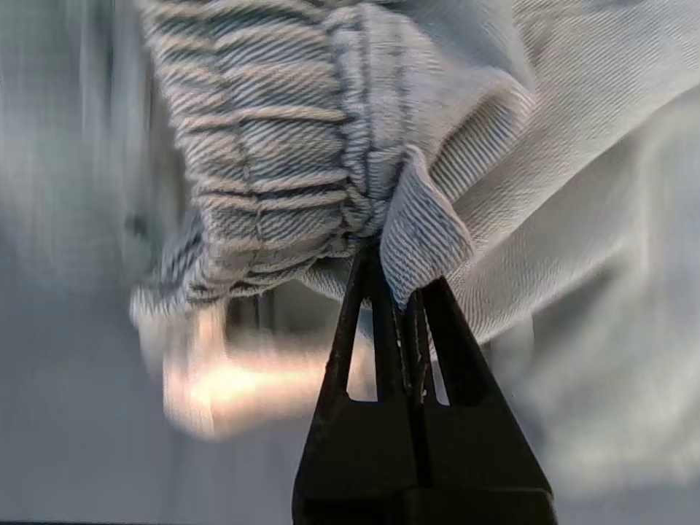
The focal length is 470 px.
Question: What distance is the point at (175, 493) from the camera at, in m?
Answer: approximately 0.186 m

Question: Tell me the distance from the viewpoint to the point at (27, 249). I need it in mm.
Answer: approximately 159 mm

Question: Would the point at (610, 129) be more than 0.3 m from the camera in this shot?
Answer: no

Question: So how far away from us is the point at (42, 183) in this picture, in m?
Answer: approximately 0.154 m

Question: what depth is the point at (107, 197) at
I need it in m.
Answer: approximately 0.158 m

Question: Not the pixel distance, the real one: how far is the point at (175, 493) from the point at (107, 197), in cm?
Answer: approximately 11.8 cm

